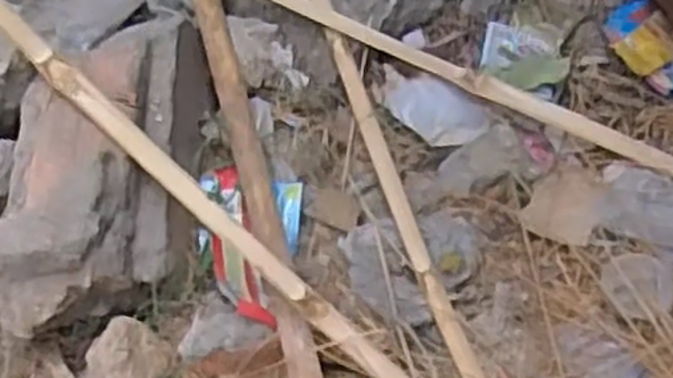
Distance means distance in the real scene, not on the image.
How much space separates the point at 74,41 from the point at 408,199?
0.438 metres

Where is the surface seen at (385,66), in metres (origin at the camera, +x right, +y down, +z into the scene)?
(0.055, -0.135, 1.013)

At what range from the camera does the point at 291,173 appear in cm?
98.2

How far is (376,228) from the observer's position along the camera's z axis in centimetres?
94.4

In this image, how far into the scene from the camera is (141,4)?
1.084 metres

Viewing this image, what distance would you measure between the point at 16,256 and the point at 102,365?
13.4 centimetres

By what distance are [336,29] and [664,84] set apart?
37.4cm

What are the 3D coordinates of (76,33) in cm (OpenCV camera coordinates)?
(-29.9, -17.9, 108.3)

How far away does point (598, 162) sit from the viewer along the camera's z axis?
0.966m

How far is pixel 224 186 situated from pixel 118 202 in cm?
14.0

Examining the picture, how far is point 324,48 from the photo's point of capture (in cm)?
106.8

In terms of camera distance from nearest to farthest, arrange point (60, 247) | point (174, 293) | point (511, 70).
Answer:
point (60, 247)
point (174, 293)
point (511, 70)

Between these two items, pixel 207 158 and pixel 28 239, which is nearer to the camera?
pixel 28 239

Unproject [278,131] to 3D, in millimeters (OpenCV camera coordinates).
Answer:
(-63, -62, 995)

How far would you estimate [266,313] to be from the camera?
857mm

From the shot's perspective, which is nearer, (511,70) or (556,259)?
(556,259)

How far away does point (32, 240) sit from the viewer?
32.21 inches

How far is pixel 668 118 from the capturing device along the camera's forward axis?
3.215ft

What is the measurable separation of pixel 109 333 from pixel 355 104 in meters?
0.353

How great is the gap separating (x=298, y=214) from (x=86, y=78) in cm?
24.6

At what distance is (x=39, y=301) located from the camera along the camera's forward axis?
0.832m

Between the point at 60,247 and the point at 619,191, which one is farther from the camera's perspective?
the point at 619,191

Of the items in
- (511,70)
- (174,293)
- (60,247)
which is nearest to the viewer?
(60,247)
